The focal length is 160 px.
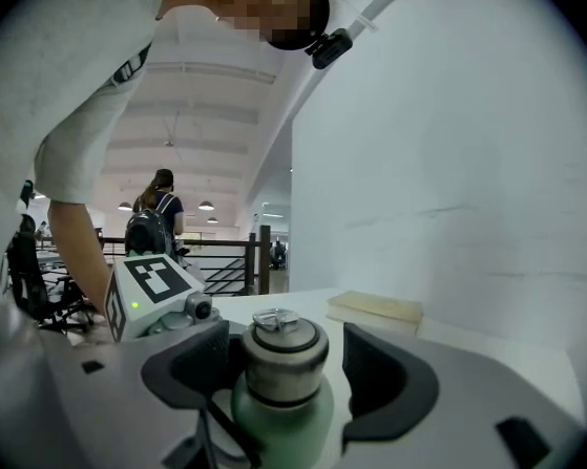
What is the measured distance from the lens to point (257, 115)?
3.001 metres

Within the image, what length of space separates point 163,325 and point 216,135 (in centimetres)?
445.0

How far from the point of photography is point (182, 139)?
10.127 feet

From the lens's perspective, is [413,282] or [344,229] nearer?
[413,282]

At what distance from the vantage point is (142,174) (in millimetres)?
3672

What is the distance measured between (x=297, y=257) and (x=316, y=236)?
0.929ft

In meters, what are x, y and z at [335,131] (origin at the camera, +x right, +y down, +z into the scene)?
(0.234, -0.564, 0.786)

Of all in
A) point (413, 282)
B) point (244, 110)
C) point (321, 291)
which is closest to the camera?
point (413, 282)

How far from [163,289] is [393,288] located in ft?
1.885

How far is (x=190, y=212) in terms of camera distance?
4.636m

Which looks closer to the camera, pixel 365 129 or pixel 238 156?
pixel 365 129

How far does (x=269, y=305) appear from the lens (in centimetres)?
47.4

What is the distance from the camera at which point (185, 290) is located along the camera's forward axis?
130mm

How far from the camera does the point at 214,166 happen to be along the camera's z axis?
4.376m

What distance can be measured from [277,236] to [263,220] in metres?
0.686

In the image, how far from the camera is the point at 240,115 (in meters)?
2.917

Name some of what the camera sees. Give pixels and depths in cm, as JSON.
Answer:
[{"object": "lid", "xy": [281, 358], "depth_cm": 6.5}]

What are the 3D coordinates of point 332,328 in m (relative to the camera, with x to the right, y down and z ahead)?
(0.095, 0.221, 0.333)
